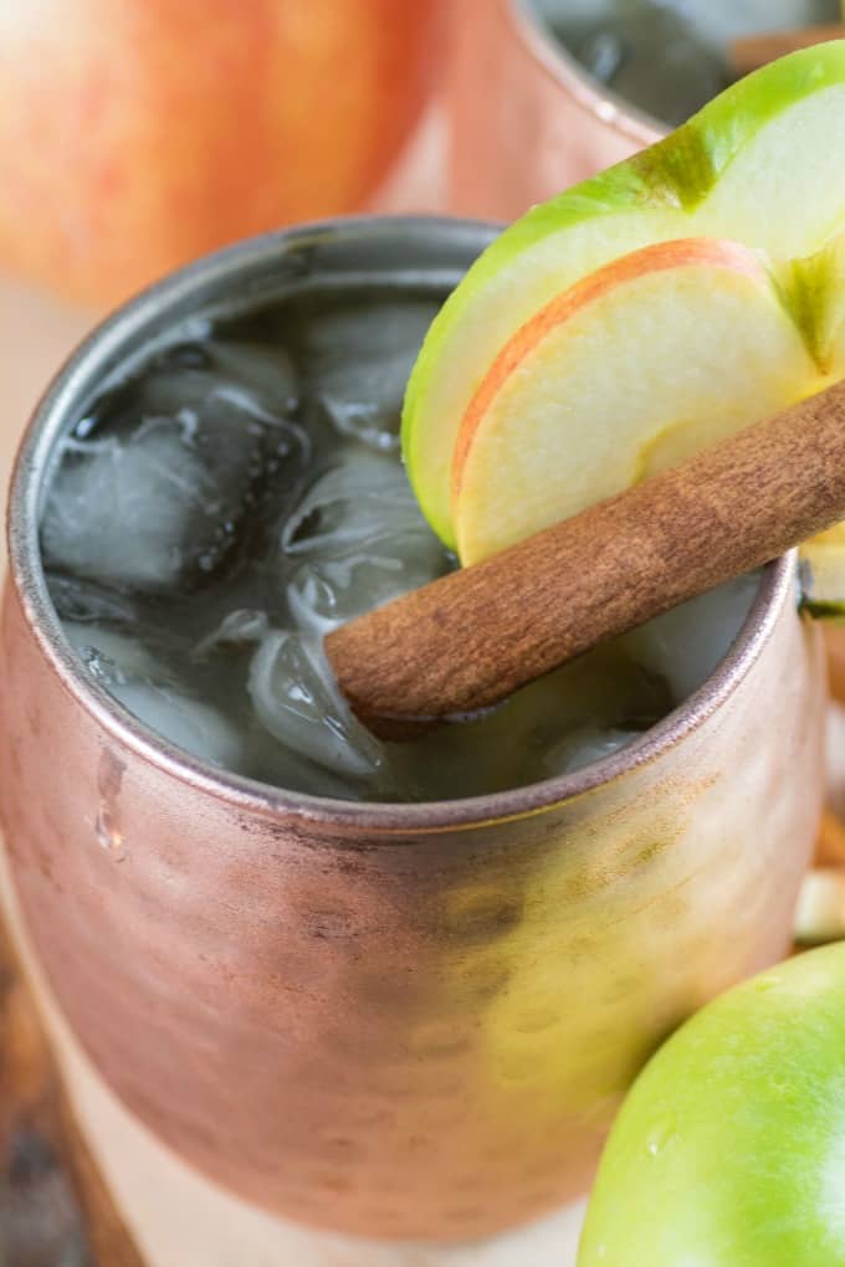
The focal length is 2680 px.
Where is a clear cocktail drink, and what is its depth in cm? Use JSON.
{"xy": [306, 552], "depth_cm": 28.8}
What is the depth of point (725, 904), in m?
0.260
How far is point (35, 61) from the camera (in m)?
0.366
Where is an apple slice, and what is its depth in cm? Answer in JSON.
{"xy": [621, 385], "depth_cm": 24.9}
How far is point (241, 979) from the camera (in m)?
0.250
